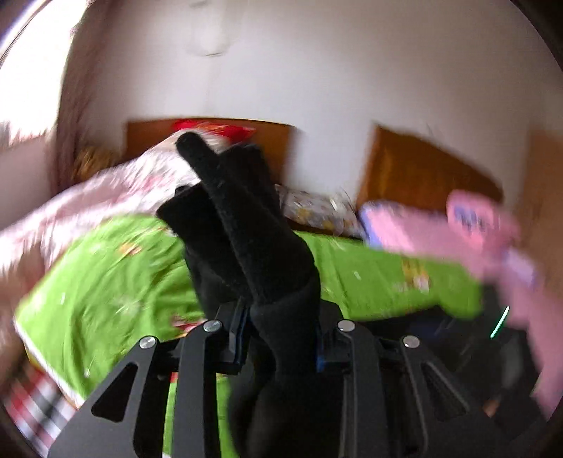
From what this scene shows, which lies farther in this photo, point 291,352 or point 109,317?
point 109,317

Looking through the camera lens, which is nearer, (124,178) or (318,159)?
(124,178)

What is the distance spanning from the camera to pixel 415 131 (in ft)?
4.54

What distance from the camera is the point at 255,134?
1465mm

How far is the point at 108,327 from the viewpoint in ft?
0.74

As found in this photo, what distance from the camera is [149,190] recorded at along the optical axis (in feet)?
3.17

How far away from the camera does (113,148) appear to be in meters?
1.50

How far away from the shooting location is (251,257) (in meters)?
0.07

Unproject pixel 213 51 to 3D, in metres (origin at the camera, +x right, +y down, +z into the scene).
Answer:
(-0.510, -1.392, 1.177)

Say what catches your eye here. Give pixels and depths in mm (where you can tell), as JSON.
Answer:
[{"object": "green sheet", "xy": [369, 271], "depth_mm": 495}, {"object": "black pants", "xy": [243, 232]}, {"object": "bed", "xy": [105, 267], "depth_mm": 304}]

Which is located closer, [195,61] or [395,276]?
[395,276]

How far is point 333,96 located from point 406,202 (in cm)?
96.5

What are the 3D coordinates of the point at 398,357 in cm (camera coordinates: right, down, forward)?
(4.3, 4.5, 6.1)

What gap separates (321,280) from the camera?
0.44 m

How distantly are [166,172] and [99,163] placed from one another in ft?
2.65

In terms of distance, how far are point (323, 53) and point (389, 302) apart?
5.450 feet

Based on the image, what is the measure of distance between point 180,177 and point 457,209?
1.99 metres

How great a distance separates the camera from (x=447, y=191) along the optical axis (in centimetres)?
141.6
